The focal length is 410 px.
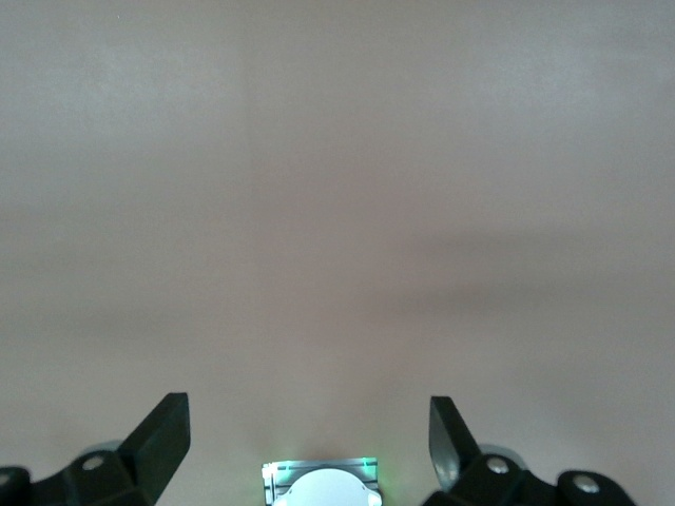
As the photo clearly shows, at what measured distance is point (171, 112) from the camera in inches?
20.93

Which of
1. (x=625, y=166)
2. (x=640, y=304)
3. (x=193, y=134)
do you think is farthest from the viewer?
(x=640, y=304)

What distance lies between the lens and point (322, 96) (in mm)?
536

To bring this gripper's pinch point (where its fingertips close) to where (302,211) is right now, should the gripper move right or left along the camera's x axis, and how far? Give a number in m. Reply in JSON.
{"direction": "left", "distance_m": 0.043}

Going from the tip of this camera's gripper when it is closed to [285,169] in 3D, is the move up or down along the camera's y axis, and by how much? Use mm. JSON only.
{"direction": "up", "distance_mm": 177}

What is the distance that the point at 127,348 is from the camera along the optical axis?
0.618 m

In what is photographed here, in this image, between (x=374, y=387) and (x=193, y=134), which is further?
(x=374, y=387)

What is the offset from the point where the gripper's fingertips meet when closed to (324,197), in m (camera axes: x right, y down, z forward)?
(-0.011, -0.139, 0.408)

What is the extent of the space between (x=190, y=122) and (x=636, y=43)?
1.971 feet

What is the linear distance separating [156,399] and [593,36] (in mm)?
819

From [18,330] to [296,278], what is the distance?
42.2cm

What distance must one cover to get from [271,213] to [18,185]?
1.121ft

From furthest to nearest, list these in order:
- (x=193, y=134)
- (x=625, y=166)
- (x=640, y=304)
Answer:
1. (x=640, y=304)
2. (x=625, y=166)
3. (x=193, y=134)

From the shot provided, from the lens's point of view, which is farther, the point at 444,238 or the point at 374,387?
the point at 374,387

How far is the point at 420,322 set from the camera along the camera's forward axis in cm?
63.2

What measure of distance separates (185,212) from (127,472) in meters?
0.500

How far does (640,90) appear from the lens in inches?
21.81

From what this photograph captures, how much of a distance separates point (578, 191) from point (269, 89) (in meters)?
0.459

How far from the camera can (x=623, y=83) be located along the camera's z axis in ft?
1.806

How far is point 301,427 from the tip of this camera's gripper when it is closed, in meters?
0.559

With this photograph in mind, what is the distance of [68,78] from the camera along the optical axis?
51.4 cm

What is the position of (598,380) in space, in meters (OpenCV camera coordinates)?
(0.433, 0.210, 0.677)

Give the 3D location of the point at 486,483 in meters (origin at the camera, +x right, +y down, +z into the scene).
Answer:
(0.035, 0.055, 0.097)

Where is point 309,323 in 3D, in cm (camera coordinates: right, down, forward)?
(-4.7, 10.4, 62.2)

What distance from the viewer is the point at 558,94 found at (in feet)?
1.805

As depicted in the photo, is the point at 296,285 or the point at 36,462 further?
the point at 36,462

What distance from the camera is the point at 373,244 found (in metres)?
0.594
